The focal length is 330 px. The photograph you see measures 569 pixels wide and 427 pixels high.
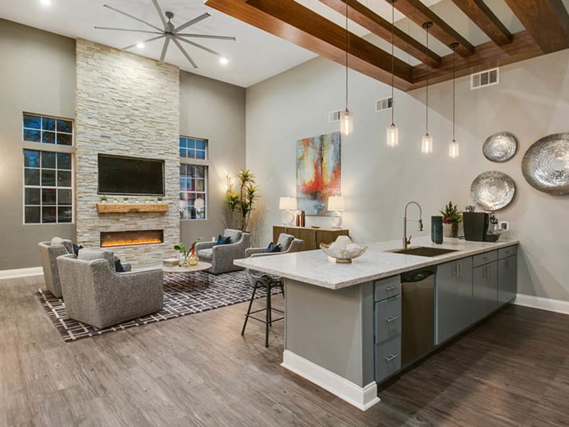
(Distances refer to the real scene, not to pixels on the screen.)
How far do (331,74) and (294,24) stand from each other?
385 centimetres

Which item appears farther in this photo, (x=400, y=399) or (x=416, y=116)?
(x=416, y=116)

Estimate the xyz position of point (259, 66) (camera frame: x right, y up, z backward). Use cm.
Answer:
(-59, 351, -779)

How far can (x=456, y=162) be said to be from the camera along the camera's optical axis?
4.96 meters

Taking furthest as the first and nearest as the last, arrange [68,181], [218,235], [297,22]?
[218,235] > [68,181] > [297,22]

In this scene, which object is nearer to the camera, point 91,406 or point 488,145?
point 91,406

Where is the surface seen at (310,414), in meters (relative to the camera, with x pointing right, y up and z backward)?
(0.17, -1.29, -2.10)

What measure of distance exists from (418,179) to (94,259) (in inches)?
191

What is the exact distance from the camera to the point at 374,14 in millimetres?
3418

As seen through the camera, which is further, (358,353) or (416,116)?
(416,116)

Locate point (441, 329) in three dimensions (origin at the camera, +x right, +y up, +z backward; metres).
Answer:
(1.39, -1.03, -2.88)

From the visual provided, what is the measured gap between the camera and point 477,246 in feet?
12.1

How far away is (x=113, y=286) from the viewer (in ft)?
11.8

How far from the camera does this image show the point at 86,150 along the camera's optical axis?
21.9ft

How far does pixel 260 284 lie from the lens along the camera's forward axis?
3.76 meters

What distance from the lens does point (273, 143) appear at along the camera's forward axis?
8337 mm

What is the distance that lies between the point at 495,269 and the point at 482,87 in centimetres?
264

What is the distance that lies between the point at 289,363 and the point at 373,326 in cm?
86

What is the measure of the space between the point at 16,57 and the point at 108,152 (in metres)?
2.24

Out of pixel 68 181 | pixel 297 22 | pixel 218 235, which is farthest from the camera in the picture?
pixel 218 235

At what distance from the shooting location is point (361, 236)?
6.32 metres

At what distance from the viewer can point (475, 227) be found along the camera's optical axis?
4.17 metres

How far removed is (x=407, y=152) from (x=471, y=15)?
2.45 metres
